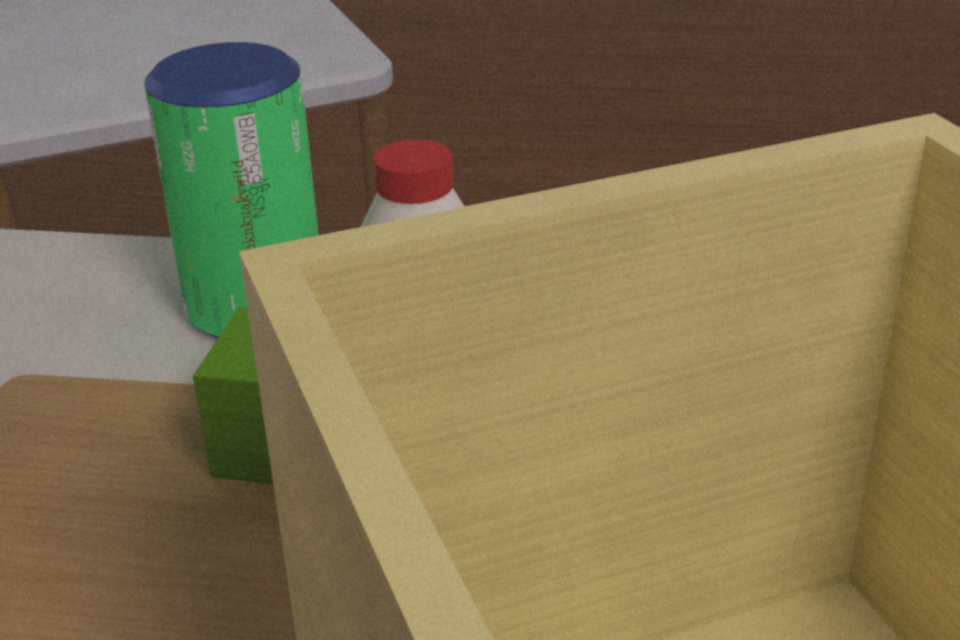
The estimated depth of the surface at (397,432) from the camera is 33.6 centimeters.
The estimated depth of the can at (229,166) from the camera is 53.3 centimeters.
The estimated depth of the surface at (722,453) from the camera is 38.6 centimeters.
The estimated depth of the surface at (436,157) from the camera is 48.9 centimeters.
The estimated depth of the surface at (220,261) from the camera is 55.8 centimeters.
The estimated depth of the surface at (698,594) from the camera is 41.5 centimeters.
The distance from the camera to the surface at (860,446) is 40.7 centimeters.
